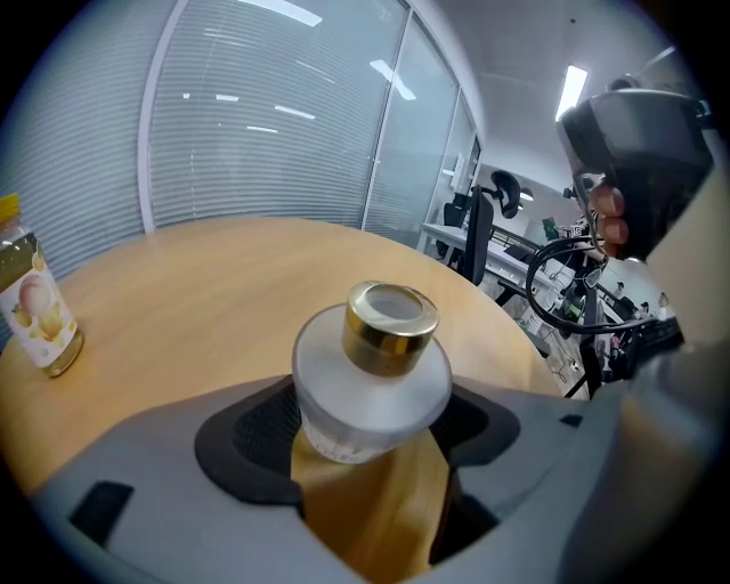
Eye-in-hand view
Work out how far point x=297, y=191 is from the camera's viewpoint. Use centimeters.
68.5 cm
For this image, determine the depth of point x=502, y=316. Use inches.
10.4 in
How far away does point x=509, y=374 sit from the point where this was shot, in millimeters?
153 mm
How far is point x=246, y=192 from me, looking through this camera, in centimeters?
53.4 cm
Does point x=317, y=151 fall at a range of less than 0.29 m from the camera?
no
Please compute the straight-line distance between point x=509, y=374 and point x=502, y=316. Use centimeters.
15.0 cm
